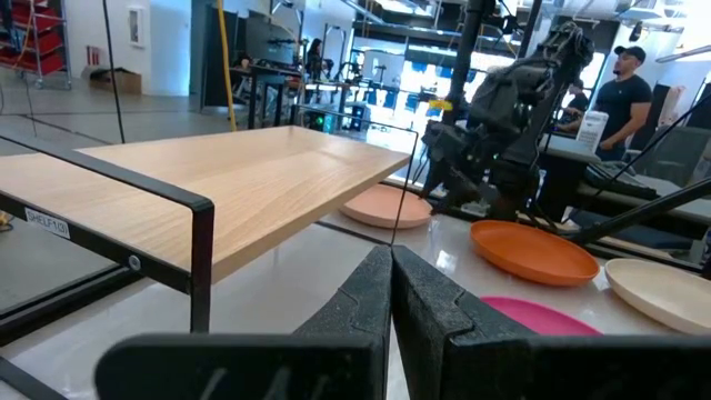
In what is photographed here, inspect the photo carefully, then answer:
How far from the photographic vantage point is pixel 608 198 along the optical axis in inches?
36.63

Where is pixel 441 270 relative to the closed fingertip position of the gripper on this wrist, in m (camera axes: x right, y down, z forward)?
(0.109, 0.076, 0.406)

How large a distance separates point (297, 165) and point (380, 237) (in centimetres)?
25.1

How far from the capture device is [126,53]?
5210 mm

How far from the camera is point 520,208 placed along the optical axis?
2.379ft

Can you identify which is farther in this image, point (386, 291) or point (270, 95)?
point (270, 95)

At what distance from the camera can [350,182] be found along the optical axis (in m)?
0.348

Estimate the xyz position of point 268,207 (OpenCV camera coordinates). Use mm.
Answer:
(-66, 2, 263)

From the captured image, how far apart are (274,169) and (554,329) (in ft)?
1.186

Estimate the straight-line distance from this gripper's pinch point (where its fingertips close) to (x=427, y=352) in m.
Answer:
0.043

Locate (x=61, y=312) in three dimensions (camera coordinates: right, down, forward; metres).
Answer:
(-0.261, 0.096, 0.313)

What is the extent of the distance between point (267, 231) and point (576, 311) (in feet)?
1.444

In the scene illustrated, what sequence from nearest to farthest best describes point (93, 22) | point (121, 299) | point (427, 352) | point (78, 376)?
point (427, 352) < point (78, 376) < point (121, 299) < point (93, 22)

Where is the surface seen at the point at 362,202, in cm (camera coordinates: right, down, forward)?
(0.8, -0.2, 70.1)

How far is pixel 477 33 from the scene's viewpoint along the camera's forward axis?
3.403 feet

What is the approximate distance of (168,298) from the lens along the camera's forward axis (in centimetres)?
35.8

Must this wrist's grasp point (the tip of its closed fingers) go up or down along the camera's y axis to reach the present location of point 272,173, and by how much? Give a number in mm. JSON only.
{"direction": "up", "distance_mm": 47}

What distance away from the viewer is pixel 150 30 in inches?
200.43

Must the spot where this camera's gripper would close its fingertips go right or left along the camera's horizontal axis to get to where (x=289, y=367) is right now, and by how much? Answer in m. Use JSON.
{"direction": "left", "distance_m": 0.017}

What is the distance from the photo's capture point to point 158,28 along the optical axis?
511.7 centimetres

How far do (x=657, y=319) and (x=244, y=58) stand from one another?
4104 millimetres

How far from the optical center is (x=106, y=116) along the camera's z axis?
3970 millimetres

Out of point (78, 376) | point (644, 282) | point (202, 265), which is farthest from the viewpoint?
point (644, 282)

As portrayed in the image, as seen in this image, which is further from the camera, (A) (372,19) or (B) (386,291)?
(A) (372,19)

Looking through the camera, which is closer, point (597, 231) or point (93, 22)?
point (597, 231)

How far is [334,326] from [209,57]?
549.6 cm

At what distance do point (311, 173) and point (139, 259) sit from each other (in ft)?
0.642
